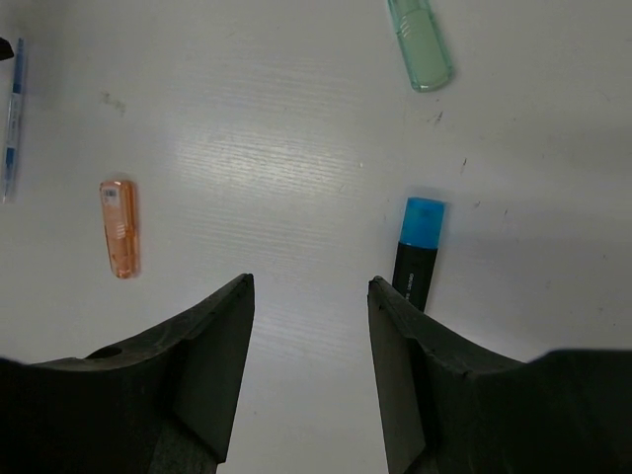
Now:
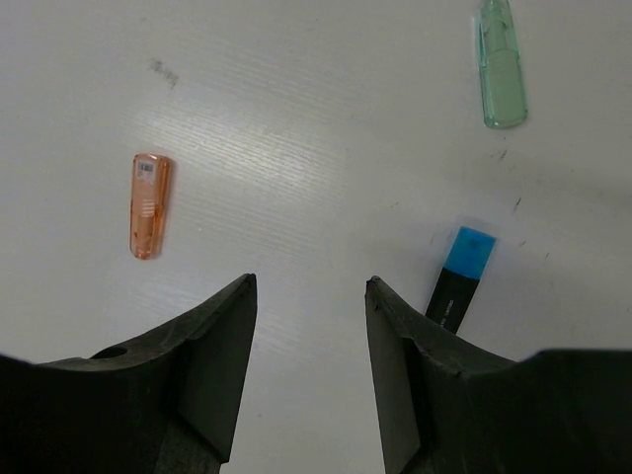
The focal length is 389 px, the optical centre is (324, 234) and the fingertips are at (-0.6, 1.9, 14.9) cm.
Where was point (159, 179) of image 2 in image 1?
[124, 201]
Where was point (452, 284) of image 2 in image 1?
[410, 258]
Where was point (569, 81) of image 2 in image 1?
[490, 28]
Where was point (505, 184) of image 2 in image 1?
[446, 146]
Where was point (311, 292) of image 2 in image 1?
[280, 287]
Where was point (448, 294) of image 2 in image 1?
[407, 268]
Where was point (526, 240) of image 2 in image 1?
[480, 200]
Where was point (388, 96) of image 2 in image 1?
[316, 81]
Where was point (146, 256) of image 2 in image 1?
[127, 274]
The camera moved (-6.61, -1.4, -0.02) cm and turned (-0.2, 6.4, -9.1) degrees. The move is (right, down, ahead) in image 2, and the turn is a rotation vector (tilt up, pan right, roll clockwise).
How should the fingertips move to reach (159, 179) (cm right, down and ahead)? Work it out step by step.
Same point in image 1: (124, 201)
Lens distortion: small
Corrected for the turn = (124, 201) rotated by (0.2, -6.4, 9.1) degrees = (74, 160)
Shift in x = 74 - 159 = -85 px
Pixels from centre = 74 - 324 = -250 px
Depth = (focal length × move right - pixels from centre × move ahead) / shift = (389 × (-6.61) - (-250) × (-0.02)) / (-85) = (-2571.29 - 5) / (-85) = -2576.29 / (-85) = 30.3 cm
Right of the camera = (x - centre x) × depth / focal length = (159 - 324) × 30.3 / 389 = -12.9 cm
Down from the camera = (y - centre y) × depth / focal length = (179 - 234) × 30.3 / 389 = -4.3 cm
Offset = (right, down, depth) - fingertips = (-12.9, -4.3, 30.3) - (-0.6, 1.9, 14.9) = (-12.3, -6.2, 15.4) cm
Between the fingers? no
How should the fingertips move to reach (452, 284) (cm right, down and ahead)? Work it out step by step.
Same point in image 1: (410, 258)
Lens distortion: small
Corrected for the turn = (410, 258) rotated by (0.2, -6.4, 9.1) degrees = (361, 266)
Shift in x = 361 - 452 = -91 px
Pixels from centre = 361 - 324 = 37 px
Depth = (focal length × move right - pixels from centre × move ahead) / shift = (389 × (-6.61) - 37 × (-0.02)) / (-91) = (-2571.29 - (-0.74)) / (-91) = -2570.55 / (-91) = 28.2 cm
Right of the camera = (x - centre x) × depth / focal length = (452 - 324) × 28.2 / 389 = 9.3 cm
Down from the camera = (y - centre y) × depth / focal length = (284 - 234) × 28.2 / 389 = 3.6 cm
Offset = (right, down, depth) - fingertips = (9.3, 3.6, 28.2) - (-0.6, 1.9, 14.9) = (9.9, 1.7, 13.3) cm
Between the fingers? no
